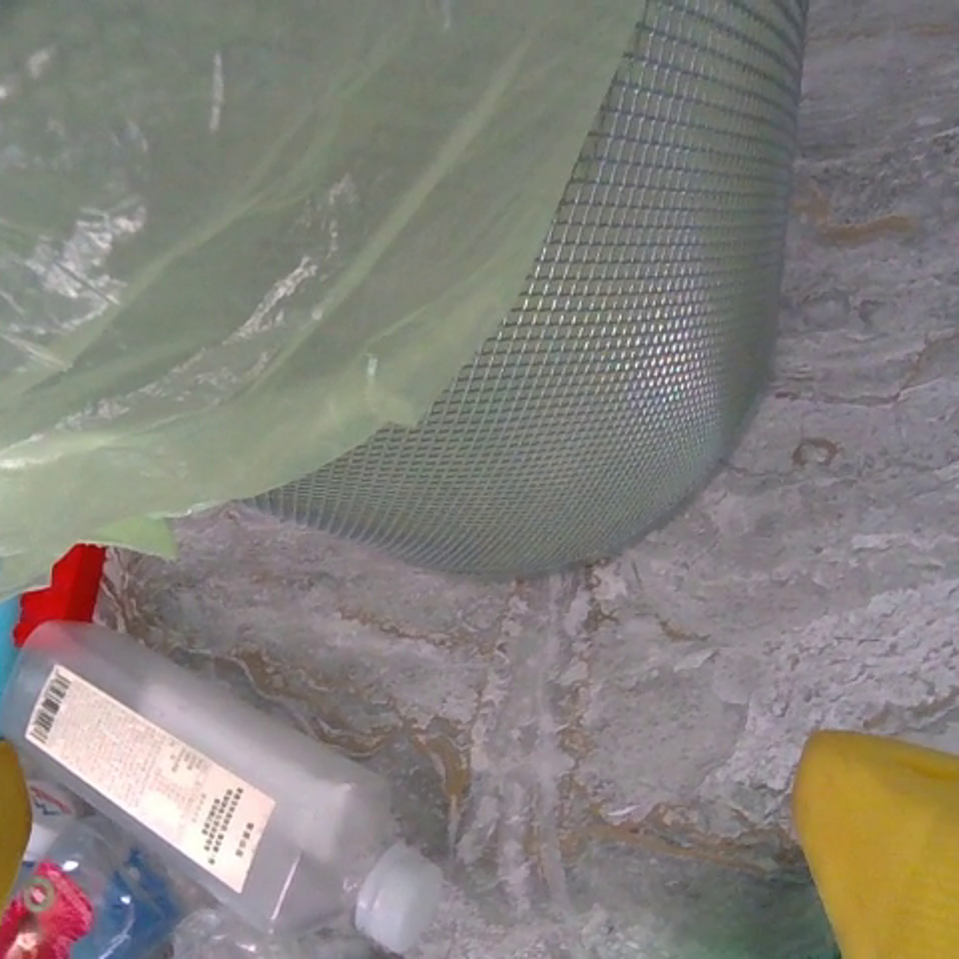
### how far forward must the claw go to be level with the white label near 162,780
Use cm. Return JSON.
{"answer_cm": 14.3}

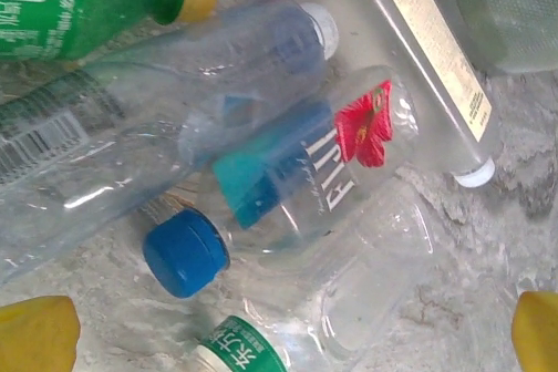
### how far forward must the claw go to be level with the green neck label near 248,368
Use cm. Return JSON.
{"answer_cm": 4.9}

